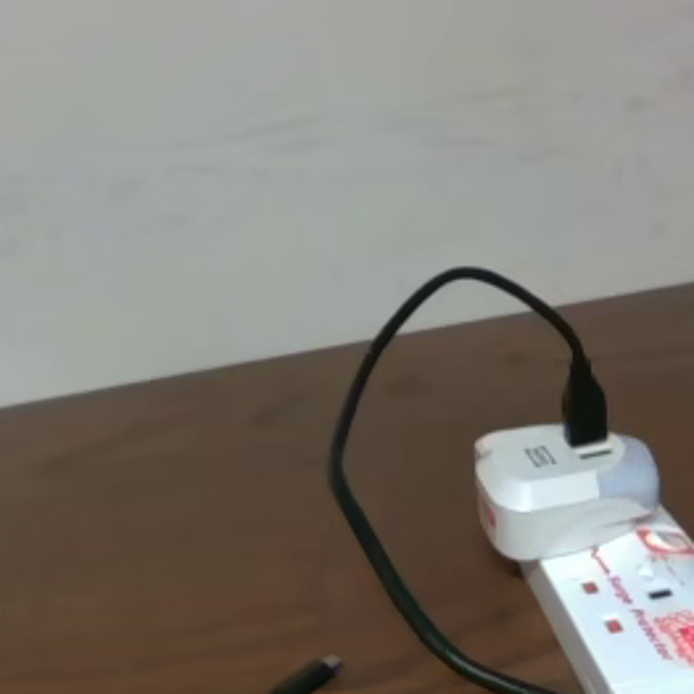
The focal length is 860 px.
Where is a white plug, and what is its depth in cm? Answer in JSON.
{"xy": [563, 497], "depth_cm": 33.0}
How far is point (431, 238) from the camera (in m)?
0.584
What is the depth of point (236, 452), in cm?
50.8
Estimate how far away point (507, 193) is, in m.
0.574
